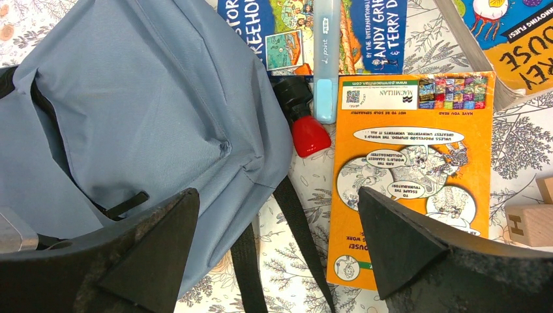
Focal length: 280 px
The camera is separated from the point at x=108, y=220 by 281mm.
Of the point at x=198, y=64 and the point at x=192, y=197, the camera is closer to the point at x=192, y=197.
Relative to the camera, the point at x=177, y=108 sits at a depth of 259mm.
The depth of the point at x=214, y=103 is 251mm.
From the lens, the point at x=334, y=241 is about 262mm away.
